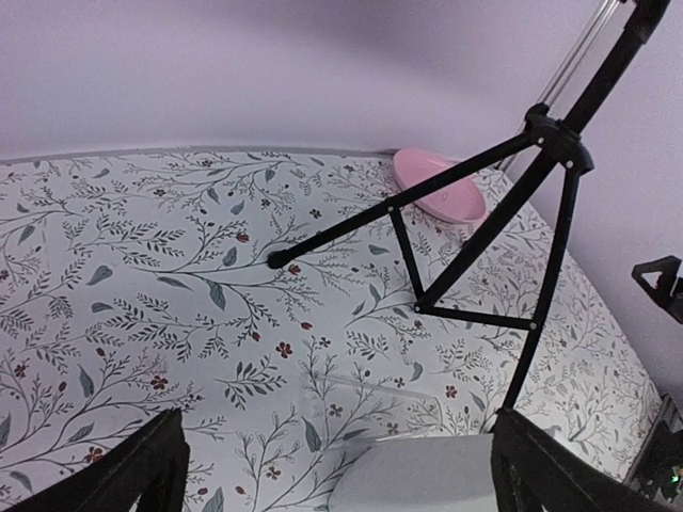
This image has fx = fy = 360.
- nearer of point (551,462) and point (210,152): point (551,462)
- farther from viewpoint point (74,318) vs point (85,212): point (85,212)
- point (566,319) depth from viewpoint (centimetres): 56
